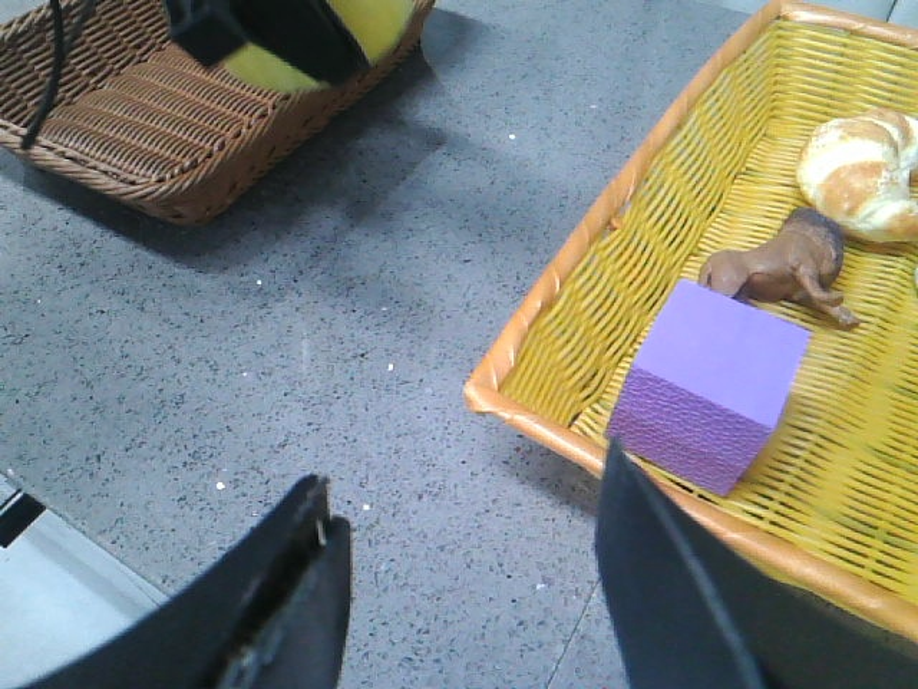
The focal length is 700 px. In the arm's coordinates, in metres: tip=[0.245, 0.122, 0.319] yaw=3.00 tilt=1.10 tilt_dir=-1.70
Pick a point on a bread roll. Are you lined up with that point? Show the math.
Bread roll: pixel (861, 172)
Spot straight below the gripper: below the picture
Error right in the picture ≈ 0.222 m
Error up in the picture ≈ 0.281 m
Picture right, in the arm's axes = (cos(yaw), sin(yaw)) = (cos(3.00), sin(3.00)) = (-0.990, 0.141)
Picture up, in the arm's axes = (-sin(yaw), cos(yaw)) = (-0.141, -0.990)
Move = error right · picture right + error up · picture up = 0.222 · (-0.990, 0.141) + 0.281 · (-0.141, -0.990) = (-0.259, -0.247) m
Goal = tip + move = (0.245, 0.122) + (-0.259, -0.247) = (-0.014, -0.125) m
Length of the move = √((-0.259)² + (-0.247)²) = 0.358 m
Lined up (within 0.02 m)? 0.358 ≥ 0.02, so no
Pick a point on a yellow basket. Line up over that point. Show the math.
Yellow basket: pixel (574, 330)
Spot straight below the gripper: below the picture
Error right in the picture ≈ 0.050 m
Error up in the picture ≈ 0.177 m
Picture right, in the arm's axes = (cos(yaw), sin(yaw)) = (cos(3.00), sin(3.00)) = (-0.990, 0.141)
Picture up, in the arm's axes = (-sin(yaw), cos(yaw)) = (-0.141, -0.990)
Move = error right · picture right + error up · picture up = 0.050 · (-0.990, 0.141) + 0.177 · (-0.141, -0.990) = (-0.074, -0.168) m
Goal = tip + move = (0.245, 0.122) + (-0.074, -0.168) = (0.171, -0.046) m
Length of the move = √((-0.074)² + (-0.168)²) = 0.184 m
Lined up before the move (within 0.02 m)? 0.184 ≥ 0.02, so no
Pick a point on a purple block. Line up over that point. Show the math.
Purple block: pixel (710, 379)
Spot straight below the gripper: below the picture
Error right in the picture ≈ 0.097 m
Error up in the picture ≈ 0.125 m
Picture right, in the arm's axes = (cos(yaw), sin(yaw)) = (cos(3.00), sin(3.00)) = (-0.990, 0.141)
Picture up, in the arm's axes = (-sin(yaw), cos(yaw)) = (-0.141, -0.990)
Move = error right · picture right + error up · picture up = 0.097 · (-0.990, 0.141) + 0.125 · (-0.141, -0.990) = (-0.114, -0.110) m
Goal = tip + move = (0.245, 0.122) + (-0.114, -0.110) = (0.131, 0.012) m
Length of the move = √((-0.114)² + (-0.110)²) = 0.158 m
Lined up before the move (within 0.02 m)? 0.158 ≥ 0.02, so no
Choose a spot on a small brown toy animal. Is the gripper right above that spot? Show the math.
Small brown toy animal: pixel (782, 264)
Spot straight below the gripper: below the picture
Error right in the picture ≈ 0.168 m
Error up in the picture ≈ 0.228 m
Picture right, in the arm's axes = (cos(yaw), sin(yaw)) = (cos(3.00), sin(3.00)) = (-0.990, 0.141)
Picture up, in the arm's axes = (-sin(yaw), cos(yaw)) = (-0.141, -0.990)
Move = error right · picture right + error up · picture up = 0.168 · (-0.990, 0.141) + 0.228 · (-0.141, -0.990) = (-0.198, -0.202) m
Goal = tip + move = (0.245, 0.122) + (-0.198, -0.202) = (0.047, -0.080) m
Length of the move = √((-0.198)² + (-0.202)²) = 0.283 m
Lined up (within 0.02 m)? 0.283 ≥ 0.02, so no
